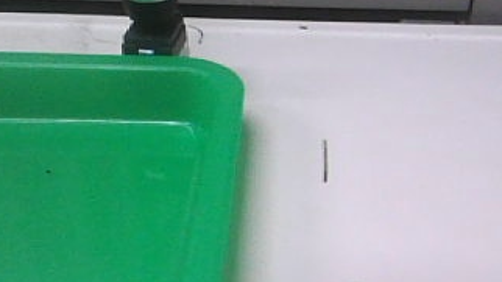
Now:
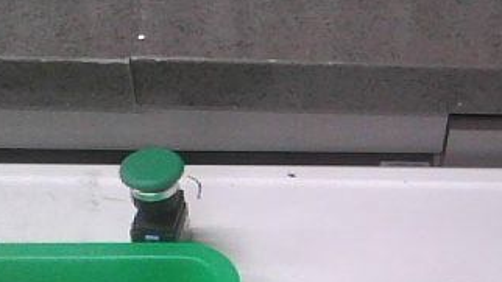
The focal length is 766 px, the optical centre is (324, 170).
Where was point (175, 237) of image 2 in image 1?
[171, 52]
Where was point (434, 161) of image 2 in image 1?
[459, 19]
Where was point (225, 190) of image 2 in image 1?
[229, 38]
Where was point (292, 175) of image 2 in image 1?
[303, 27]
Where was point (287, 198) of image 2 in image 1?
[298, 45]
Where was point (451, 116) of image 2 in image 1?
out of view
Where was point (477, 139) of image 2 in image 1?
out of view
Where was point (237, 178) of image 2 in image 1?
[243, 28]
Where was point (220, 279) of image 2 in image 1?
[222, 87]
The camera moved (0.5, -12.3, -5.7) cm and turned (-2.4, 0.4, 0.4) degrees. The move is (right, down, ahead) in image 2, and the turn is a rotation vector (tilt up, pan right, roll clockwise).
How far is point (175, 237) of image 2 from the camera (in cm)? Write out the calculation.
In image 1: (171, 52)
Lens distortion: small
With the camera's turn undone = (171, 52) rotated by (2.4, -0.4, -0.4) degrees = (163, 20)
Parallax in y = 20 − 237 = -217 px
Pixels from centre = 20 − 170 = -150 px
Depth = (focal length × move down − pixels from centre × move ahead) / parallax = (766 × (-12.3) − (-150) × (-5.7)) / (-217) = (-9421.8 − 855) / (-217) = -10276.8 / (-217) = 47.4 cm
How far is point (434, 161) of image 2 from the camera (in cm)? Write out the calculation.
In image 1: (459, 19)
Lens distortion: small
With the camera's turn undone = (459, 19) rotated by (2.4, -0.4, -0.4) degrees = (454, -15)
Parallax in y = -15 − 161 = -176 px
Pixels from centre = -15 − 170 = -185 px
Depth = (focal length × move down − pixels from centre × move ahead) / parallax = (766 × (-12.3) − (-185) × (-5.7)) / (-176) = (-9421.8 − 1054.5) / (-176) = -10476.3 / (-176) = 59.5 cm
